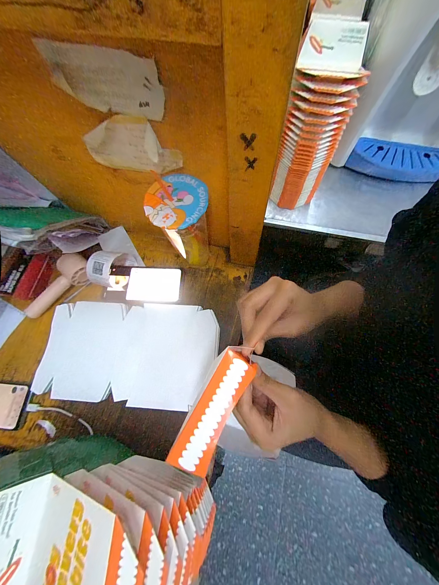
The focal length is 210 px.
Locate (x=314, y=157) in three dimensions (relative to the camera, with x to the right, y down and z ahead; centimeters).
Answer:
(17.6, -25.0, 39.7)

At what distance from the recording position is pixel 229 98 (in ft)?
0.59

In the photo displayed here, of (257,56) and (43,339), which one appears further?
(43,339)

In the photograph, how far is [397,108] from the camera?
0.45 m

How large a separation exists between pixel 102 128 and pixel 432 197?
0.43m

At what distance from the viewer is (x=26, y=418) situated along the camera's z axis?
1.264 feet

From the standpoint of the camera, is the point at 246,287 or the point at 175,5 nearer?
the point at 175,5

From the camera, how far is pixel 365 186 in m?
0.52

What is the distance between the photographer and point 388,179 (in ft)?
1.70

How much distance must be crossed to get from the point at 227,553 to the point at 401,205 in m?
1.40

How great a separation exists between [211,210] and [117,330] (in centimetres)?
30.5

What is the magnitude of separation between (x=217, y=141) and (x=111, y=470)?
43.3 cm

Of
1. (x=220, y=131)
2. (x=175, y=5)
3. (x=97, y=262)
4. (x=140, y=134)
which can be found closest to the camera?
(x=175, y=5)

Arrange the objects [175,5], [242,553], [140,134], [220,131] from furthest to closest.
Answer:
1. [242,553]
2. [140,134]
3. [220,131]
4. [175,5]

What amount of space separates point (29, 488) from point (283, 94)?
1.470ft

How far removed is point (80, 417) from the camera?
376 mm

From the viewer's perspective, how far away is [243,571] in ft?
2.86

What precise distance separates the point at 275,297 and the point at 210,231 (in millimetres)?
281

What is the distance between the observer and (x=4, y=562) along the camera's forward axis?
211mm

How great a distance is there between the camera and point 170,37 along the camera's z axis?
154mm

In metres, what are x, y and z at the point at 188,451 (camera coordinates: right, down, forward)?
(-0.026, 0.135, 0.182)

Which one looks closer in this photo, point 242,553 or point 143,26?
point 143,26

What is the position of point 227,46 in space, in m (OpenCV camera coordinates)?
(0.006, -0.172, 0.150)
